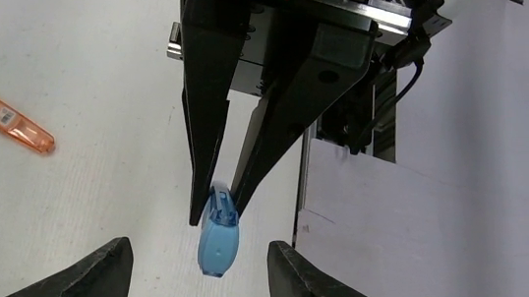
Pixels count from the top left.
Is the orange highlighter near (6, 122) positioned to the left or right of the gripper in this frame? Pretty sure it's left.
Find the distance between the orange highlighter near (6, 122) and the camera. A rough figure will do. Approximately 36cm.
